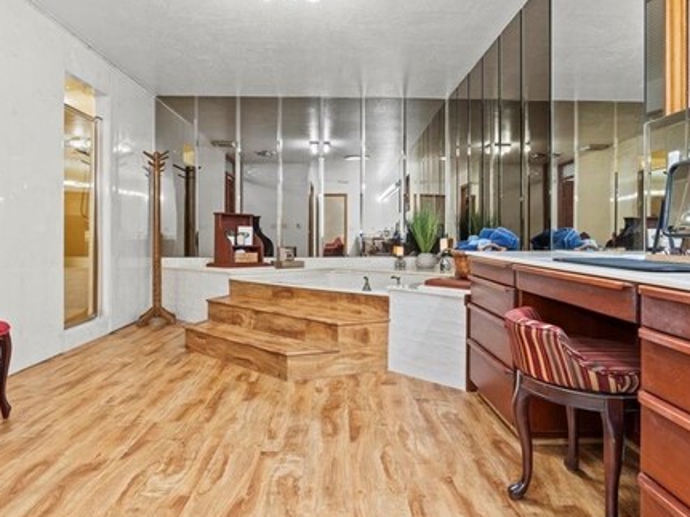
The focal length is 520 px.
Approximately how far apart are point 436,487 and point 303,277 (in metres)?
4.31

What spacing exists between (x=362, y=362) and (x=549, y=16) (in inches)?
109

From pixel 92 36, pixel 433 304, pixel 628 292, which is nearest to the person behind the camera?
pixel 628 292

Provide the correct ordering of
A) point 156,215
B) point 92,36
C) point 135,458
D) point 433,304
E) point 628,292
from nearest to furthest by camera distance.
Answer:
1. point 628,292
2. point 135,458
3. point 433,304
4. point 92,36
5. point 156,215

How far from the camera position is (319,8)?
3831 millimetres

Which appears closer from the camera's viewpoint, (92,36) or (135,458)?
(135,458)

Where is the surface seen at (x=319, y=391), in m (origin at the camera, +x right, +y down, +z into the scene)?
(-0.16, 0.84, 3.34)

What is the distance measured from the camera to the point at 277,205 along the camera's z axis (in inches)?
272

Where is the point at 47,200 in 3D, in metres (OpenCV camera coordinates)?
(-2.33, -0.46, 4.13)

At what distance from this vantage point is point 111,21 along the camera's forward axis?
4170mm

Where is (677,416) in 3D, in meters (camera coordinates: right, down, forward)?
(0.82, 0.39, 1.26)

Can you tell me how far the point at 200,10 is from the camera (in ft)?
12.8

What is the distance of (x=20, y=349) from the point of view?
3850mm

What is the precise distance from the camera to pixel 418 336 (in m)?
3.57

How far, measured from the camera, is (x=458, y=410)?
292 centimetres

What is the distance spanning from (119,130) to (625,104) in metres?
4.76

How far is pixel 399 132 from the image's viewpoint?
6.97 m

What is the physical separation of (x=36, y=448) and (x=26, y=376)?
4.89 feet

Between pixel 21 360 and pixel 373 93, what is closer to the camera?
pixel 21 360

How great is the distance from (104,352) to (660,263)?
13.8 ft

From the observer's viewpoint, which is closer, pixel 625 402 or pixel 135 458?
pixel 625 402

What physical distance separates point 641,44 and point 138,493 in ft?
10.2

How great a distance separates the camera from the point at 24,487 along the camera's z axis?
2080 mm
